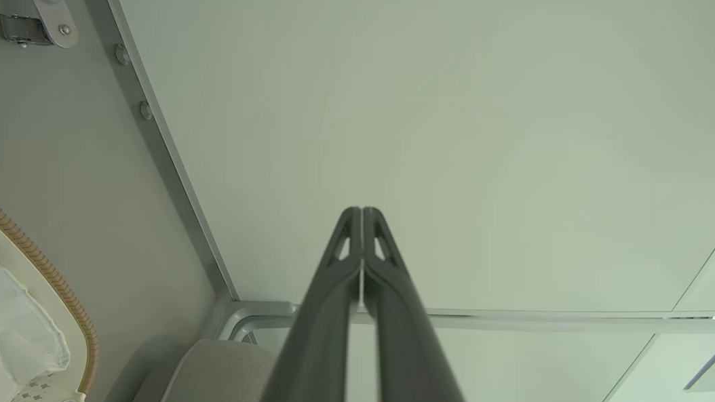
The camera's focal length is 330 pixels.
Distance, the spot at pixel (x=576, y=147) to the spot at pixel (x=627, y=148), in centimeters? Around 8.2 centimeters.
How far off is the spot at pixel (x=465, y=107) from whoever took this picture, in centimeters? Around 55.3 centimeters.
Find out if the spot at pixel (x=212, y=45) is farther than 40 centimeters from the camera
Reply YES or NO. YES.
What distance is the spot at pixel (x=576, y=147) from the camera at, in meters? Around 0.561 meters.
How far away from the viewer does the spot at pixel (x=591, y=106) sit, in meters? Around 0.519 meters.
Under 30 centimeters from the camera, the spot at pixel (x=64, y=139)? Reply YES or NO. NO.
